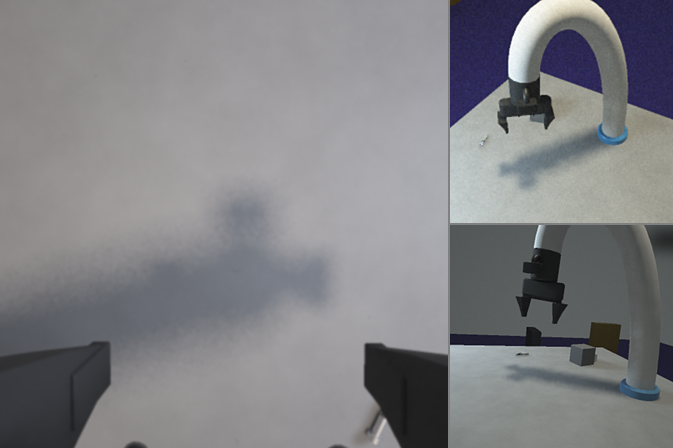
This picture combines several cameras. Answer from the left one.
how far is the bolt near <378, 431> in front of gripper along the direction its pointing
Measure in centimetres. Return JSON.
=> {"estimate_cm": 13.8}
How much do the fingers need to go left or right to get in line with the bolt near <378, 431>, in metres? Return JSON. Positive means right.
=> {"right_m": 0.114}
